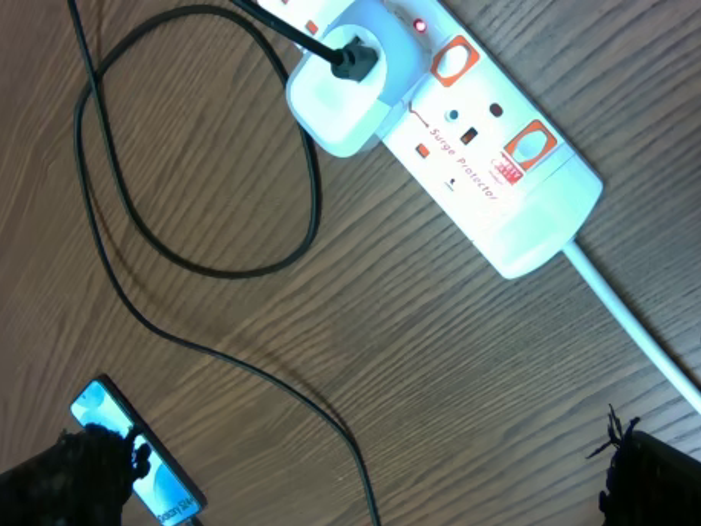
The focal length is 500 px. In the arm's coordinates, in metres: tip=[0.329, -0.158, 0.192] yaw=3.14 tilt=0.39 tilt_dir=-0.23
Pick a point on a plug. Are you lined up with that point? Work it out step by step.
Plug: pixel (360, 58)
Where the gripper would land: (507, 234)
Offset right in the image ~ -0.060 m
Offset up in the image ~ 0.079 m
Image right, in the arm's axes = (cos(yaw), sin(yaw)) = (cos(3.14), sin(3.14)) = (-1.000, 0.002)
Image up, in the arm's axes = (-sin(yaw), cos(yaw)) = (-0.002, -1.000)
Move = offset right * image right + offset up * image up = -0.060 * (-1.000, 0.002) + 0.079 * (-0.002, -1.000) = (0.060, -0.079) m
Goal = tip + move = (0.329, -0.158) + (0.060, -0.079) = (0.389, -0.237) m
Length of the move = sqrt(0.060**2 + (-0.079)**2) = 0.099 m
Lined up (within 0.02 m)? 0.099 >= 0.02, so no
